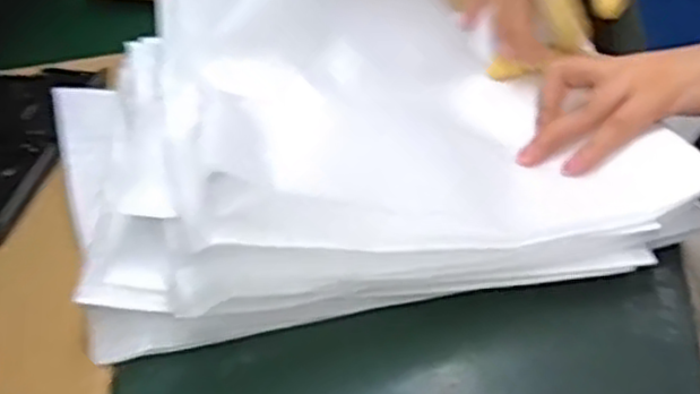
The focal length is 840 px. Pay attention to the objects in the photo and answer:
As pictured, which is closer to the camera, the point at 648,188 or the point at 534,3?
the point at 648,188

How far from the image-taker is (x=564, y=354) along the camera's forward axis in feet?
1.267

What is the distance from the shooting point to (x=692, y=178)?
0.413 meters

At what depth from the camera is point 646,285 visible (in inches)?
16.39

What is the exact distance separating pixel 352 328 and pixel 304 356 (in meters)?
0.026

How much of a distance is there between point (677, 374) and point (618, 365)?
0.026 metres

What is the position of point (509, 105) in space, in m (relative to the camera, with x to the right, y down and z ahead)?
(0.095, -0.054, 0.494)

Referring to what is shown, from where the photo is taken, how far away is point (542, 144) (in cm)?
44.9

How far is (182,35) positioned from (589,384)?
0.266 m

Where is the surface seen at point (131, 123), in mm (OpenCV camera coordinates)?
(-119, -40, 458)

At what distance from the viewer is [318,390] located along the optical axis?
1.242 ft

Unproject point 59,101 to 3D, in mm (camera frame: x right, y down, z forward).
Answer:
(-171, -57, 494)

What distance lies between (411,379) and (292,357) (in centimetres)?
5.6

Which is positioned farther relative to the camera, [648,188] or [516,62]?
[516,62]

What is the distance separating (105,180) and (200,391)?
136 millimetres

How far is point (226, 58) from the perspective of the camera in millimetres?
405

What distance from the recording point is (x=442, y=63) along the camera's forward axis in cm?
48.0

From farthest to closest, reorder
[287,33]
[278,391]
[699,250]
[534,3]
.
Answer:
[699,250] > [534,3] > [287,33] > [278,391]

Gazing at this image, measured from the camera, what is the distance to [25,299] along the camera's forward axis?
0.413 metres

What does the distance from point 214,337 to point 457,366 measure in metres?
0.112

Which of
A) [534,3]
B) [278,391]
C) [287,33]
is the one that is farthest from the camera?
[534,3]

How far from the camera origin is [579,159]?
43.4 cm
